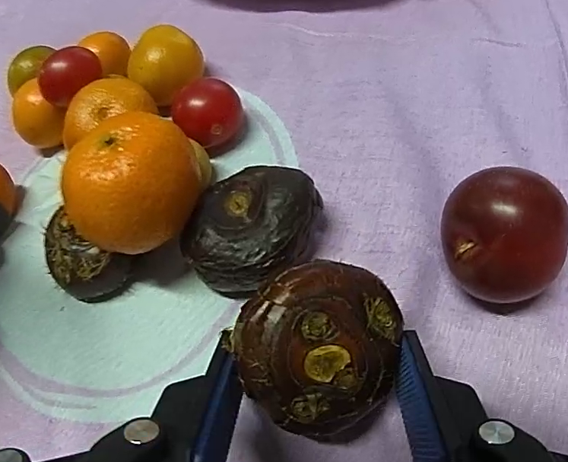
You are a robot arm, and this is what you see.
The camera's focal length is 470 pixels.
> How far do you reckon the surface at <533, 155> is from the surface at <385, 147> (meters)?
It's about 0.058 meters.
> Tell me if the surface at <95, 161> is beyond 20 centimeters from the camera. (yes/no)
no
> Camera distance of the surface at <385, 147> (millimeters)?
It's 175 millimeters away.
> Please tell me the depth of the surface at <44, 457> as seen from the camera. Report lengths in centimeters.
12.9 centimeters, roughly.
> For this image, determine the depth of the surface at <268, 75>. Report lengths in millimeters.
216 millimeters, roughly.
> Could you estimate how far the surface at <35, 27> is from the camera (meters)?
Close to 0.331 meters.
